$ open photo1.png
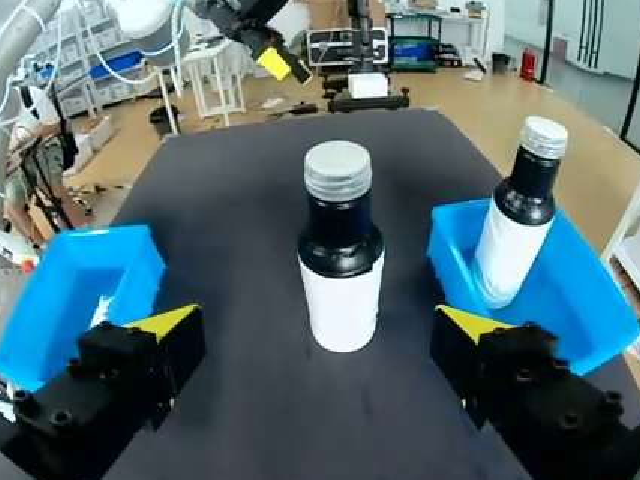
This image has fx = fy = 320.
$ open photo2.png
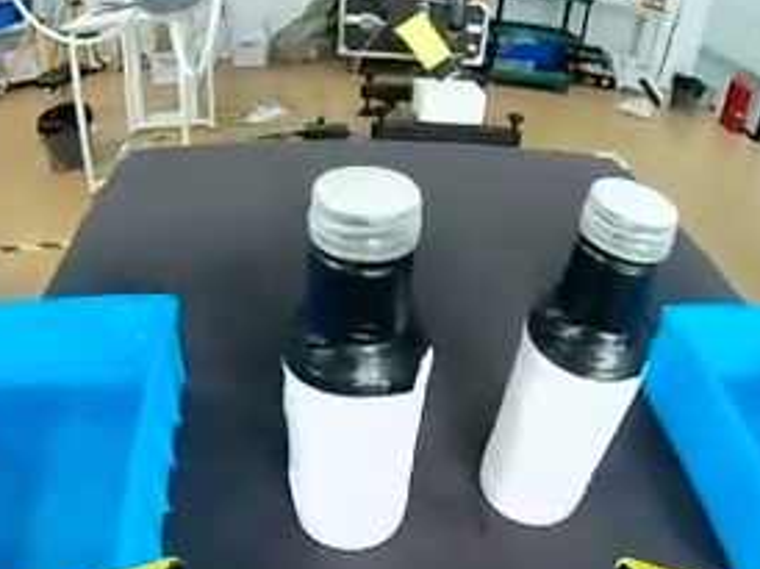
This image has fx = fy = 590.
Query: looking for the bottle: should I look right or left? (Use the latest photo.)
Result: right
